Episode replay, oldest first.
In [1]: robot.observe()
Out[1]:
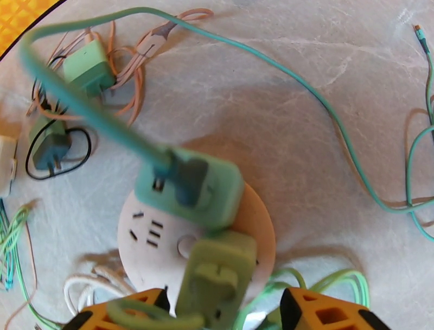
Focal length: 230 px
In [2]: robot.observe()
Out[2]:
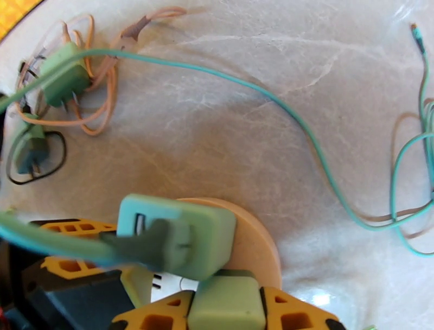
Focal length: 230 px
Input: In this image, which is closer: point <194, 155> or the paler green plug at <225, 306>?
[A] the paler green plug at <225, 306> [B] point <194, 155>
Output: [A] the paler green plug at <225, 306>
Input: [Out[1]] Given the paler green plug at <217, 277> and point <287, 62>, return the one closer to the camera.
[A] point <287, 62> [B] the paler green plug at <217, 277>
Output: [B] the paler green plug at <217, 277>
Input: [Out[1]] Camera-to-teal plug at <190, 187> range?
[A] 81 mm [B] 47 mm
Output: [A] 81 mm
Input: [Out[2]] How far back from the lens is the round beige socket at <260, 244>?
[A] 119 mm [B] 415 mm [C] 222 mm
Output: [A] 119 mm
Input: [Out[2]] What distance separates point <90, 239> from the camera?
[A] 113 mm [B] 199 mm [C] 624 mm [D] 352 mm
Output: [A] 113 mm
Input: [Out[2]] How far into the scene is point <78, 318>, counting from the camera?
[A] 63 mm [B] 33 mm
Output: [A] 63 mm
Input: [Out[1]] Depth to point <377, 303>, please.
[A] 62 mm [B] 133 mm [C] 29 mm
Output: [B] 133 mm
